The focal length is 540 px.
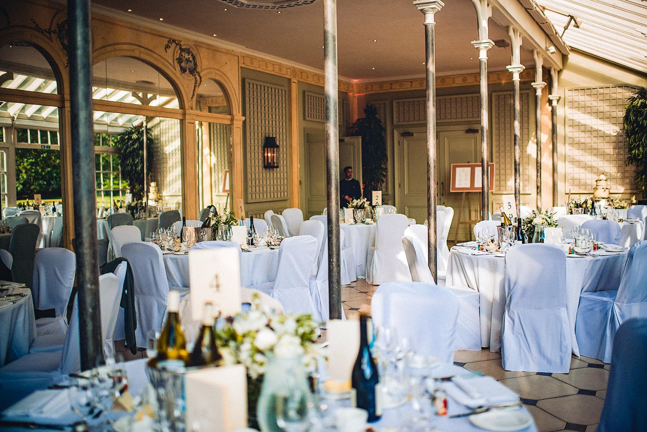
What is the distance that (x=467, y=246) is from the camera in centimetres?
568

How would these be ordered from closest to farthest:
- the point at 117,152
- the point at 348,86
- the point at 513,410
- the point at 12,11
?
1. the point at 513,410
2. the point at 12,11
3. the point at 117,152
4. the point at 348,86

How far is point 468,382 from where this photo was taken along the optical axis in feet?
6.52

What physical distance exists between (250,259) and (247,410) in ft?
12.8

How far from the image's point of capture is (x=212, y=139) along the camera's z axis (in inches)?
389

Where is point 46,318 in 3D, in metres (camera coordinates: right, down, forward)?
(-2.20, 0.82, 4.30)

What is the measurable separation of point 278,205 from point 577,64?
7.43 m

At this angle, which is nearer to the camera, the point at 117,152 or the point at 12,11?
the point at 12,11

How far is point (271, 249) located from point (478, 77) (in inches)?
365

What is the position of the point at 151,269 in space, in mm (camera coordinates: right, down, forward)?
(-1573, 486, 4934)

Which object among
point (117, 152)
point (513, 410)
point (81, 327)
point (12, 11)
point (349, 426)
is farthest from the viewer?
point (117, 152)

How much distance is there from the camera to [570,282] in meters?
4.64

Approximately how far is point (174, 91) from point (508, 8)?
5.42m

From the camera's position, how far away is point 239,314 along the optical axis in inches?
69.0

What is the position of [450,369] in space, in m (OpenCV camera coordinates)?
(0.51, 0.62, 2.19)

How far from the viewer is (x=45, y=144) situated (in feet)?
23.9

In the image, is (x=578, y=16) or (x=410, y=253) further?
(x=578, y=16)

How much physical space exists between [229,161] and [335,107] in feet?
22.1

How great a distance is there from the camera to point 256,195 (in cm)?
1082

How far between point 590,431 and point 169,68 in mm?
7894

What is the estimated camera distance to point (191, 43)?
926 centimetres

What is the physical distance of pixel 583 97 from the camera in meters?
12.1

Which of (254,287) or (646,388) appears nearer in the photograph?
(646,388)
